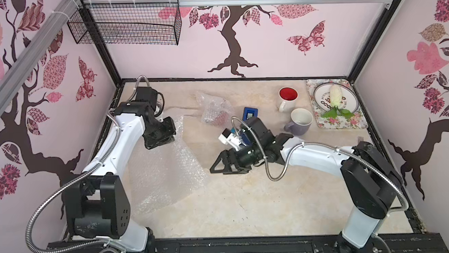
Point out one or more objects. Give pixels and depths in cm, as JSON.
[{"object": "white green toy vegetable", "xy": [335, 92], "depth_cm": 112.7}, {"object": "black wire basket", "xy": [154, 18], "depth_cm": 96.6}, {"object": "white decorated plate", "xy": [350, 100], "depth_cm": 112.9}, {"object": "white mug red interior", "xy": [287, 96], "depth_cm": 107.5}, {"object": "floral placemat", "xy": [358, 120], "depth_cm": 107.1}, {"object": "lavender mug", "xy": [301, 120], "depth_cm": 104.7}]
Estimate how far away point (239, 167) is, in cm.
72.8
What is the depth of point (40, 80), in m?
0.74
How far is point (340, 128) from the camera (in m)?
1.04
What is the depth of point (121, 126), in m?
0.55
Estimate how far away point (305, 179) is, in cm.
91.5
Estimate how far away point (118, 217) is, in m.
0.46
